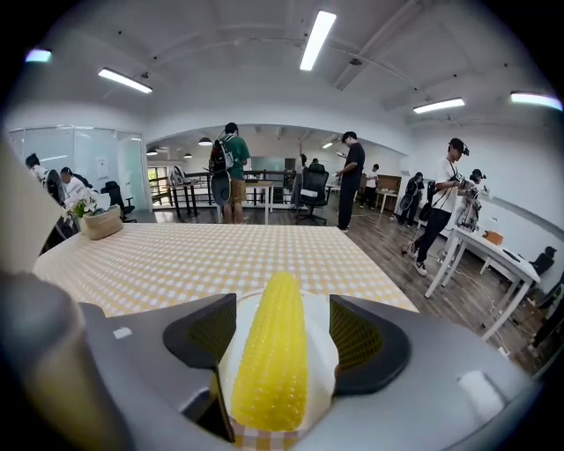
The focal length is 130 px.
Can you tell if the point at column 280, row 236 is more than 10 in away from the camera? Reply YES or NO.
YES
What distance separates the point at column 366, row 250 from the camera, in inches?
69.7
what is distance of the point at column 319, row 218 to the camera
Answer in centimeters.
268.7
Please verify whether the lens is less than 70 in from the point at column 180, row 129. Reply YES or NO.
NO
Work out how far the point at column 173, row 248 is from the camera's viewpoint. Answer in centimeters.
26.3
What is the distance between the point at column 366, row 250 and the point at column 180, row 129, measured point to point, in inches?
189.4
